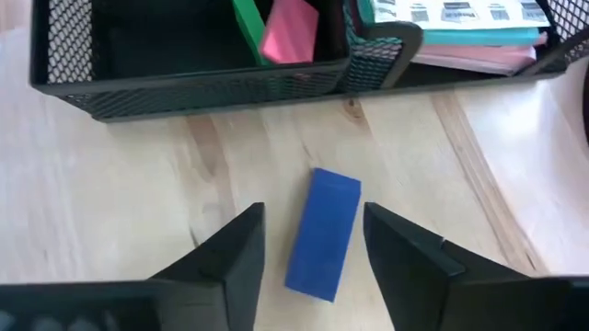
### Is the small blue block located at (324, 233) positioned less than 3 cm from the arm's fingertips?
Yes

